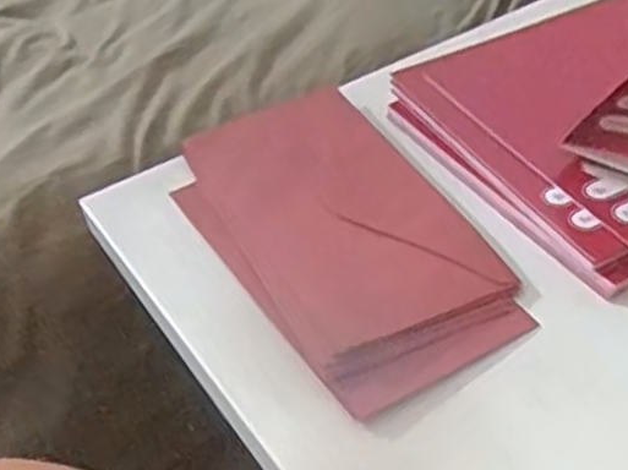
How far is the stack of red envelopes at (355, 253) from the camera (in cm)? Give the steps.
Edge pixels: (239, 118), (457, 374)
True size ≈ 15.8 cm
Size in pixels = √((457 - 239)² + (374 - 118)²) = 336 px
Focal length ≈ 840 px
Distance from the camera = focal length × true size / size in pixels = 840 × 15.8 / 336 = 39.5 cm
